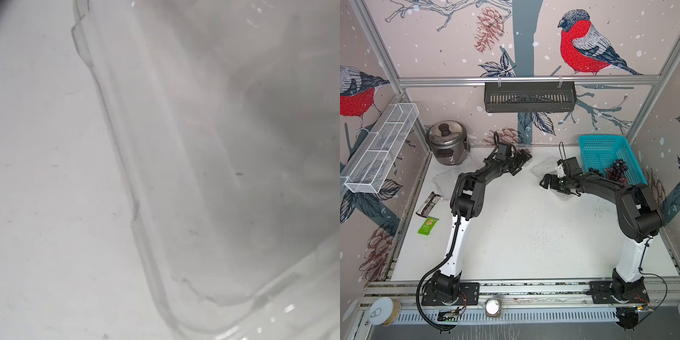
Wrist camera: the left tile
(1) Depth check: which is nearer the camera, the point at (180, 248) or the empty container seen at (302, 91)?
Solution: empty container seen at (302, 91)
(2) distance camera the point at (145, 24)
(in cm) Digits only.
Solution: 17.3
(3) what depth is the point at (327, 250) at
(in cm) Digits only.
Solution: 12.7
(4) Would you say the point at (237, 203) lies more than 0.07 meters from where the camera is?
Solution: Yes.
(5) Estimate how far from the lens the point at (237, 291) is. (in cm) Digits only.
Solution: 14.3
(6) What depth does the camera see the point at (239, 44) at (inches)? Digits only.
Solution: 5.9
